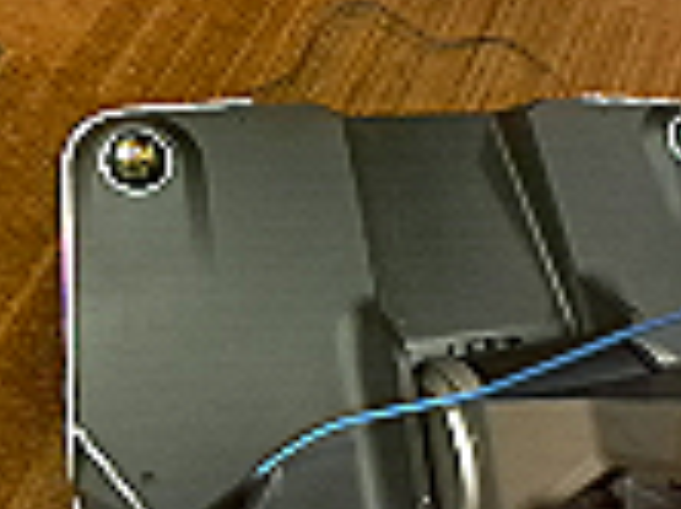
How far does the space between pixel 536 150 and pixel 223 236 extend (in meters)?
0.31

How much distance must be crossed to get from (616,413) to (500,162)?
34.3 cm

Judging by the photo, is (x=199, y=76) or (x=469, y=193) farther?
(x=199, y=76)

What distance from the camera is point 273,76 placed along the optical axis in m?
0.79

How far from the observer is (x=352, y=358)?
41.5cm

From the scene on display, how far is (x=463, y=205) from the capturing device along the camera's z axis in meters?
0.53

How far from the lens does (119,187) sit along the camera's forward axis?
42.9cm

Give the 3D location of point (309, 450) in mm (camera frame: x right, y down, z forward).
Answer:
(-21, 137, 387)

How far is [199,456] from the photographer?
384mm

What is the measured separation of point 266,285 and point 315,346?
60mm

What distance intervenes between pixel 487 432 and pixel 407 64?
25.72 inches

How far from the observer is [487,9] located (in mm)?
898

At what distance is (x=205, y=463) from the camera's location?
15.08 inches

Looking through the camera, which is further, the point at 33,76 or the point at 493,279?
the point at 33,76

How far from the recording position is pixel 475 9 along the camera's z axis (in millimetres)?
892

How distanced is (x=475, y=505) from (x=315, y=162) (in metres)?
0.28

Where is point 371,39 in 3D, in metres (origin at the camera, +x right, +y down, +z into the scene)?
(0.047, -0.323, 0.839)

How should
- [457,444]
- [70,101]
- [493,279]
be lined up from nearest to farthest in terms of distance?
[457,444] < [493,279] < [70,101]

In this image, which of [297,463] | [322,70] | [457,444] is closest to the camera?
[457,444]

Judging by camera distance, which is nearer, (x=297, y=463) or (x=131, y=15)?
(x=297, y=463)

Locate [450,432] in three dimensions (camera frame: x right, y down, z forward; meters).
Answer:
(0.069, 0.110, 0.342)

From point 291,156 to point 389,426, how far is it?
229mm

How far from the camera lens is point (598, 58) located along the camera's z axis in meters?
0.93
